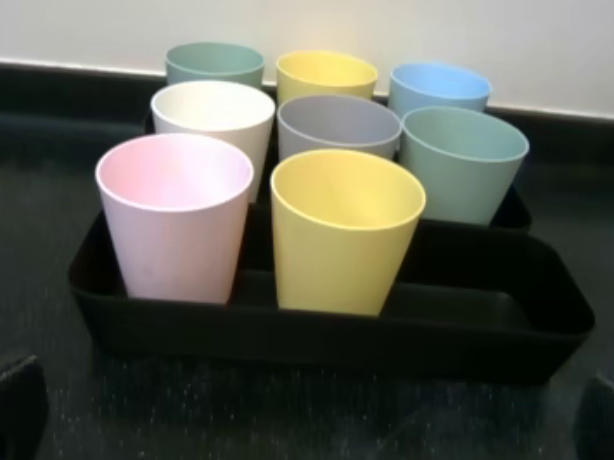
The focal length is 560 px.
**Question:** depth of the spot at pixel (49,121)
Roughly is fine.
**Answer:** 50 centimeters

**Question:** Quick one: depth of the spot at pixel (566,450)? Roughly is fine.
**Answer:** 27 centimeters

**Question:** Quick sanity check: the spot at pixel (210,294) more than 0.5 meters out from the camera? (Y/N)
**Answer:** N

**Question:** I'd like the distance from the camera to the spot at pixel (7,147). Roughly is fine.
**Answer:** 46 centimeters

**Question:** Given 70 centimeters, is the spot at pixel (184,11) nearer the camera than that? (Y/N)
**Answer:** Y

